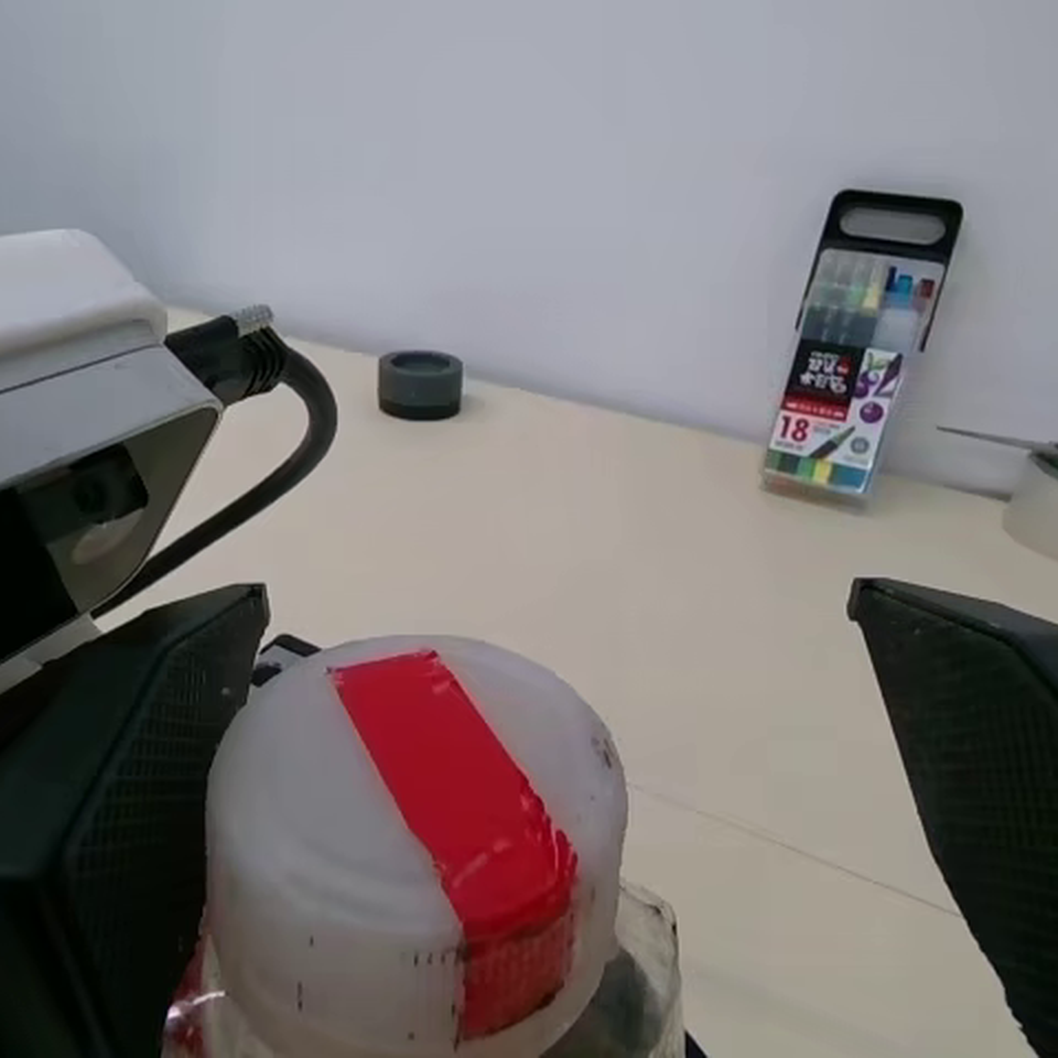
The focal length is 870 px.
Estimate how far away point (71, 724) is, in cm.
6.7
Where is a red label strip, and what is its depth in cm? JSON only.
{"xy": [508, 865], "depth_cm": 6.8}
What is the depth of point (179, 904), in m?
0.070
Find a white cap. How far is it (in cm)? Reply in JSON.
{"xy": [336, 924], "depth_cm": 6.6}
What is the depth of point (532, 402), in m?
0.694
